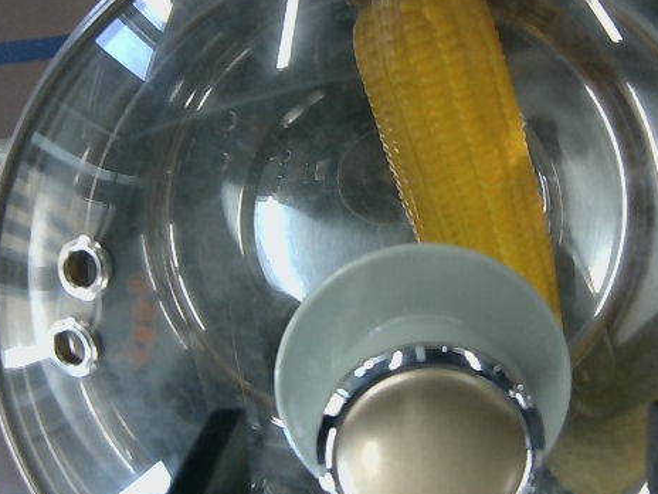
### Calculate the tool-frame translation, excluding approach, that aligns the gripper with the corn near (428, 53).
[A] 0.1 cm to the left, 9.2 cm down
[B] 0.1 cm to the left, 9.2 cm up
B

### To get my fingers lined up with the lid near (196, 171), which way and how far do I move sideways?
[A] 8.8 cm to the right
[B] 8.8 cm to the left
B

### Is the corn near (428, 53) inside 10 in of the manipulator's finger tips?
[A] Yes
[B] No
A

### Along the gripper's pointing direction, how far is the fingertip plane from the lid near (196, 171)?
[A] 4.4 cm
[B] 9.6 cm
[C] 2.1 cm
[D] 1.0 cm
B

